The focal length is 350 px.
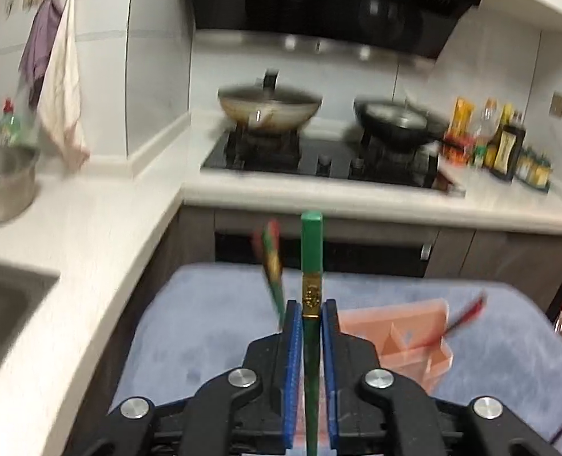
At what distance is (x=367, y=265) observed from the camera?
37.45 inches

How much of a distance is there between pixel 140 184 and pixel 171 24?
1.722ft

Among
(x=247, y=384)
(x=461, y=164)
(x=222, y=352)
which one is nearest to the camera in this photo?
(x=247, y=384)

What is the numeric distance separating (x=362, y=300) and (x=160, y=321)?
1.106 ft

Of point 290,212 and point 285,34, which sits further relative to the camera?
point 285,34

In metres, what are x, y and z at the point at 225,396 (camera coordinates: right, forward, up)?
(-0.013, 0.072, -0.038)

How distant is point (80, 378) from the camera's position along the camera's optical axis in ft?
1.159

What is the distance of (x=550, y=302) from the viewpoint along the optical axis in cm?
105.7

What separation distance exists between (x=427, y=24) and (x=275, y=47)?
0.562 m

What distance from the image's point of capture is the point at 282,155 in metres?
1.048

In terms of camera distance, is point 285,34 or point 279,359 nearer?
point 279,359

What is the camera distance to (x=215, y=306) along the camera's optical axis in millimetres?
558

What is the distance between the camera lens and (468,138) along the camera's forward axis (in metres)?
1.224

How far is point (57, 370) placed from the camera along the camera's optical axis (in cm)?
33.8

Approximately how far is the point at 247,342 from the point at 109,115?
24.33 inches

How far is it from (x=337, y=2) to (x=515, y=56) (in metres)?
0.858

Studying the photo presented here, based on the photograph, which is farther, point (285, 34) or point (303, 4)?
point (285, 34)

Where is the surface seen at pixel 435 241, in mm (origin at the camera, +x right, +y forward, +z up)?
(430, 912, -39)

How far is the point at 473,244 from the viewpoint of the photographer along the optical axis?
35.92 inches

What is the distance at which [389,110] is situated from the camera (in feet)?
3.347

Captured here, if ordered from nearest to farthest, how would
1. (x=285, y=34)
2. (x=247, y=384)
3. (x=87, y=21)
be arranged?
1. (x=247, y=384)
2. (x=87, y=21)
3. (x=285, y=34)

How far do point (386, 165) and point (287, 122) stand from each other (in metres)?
0.338

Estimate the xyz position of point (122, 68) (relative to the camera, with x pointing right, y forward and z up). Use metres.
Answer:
(-0.372, 0.689, 0.360)
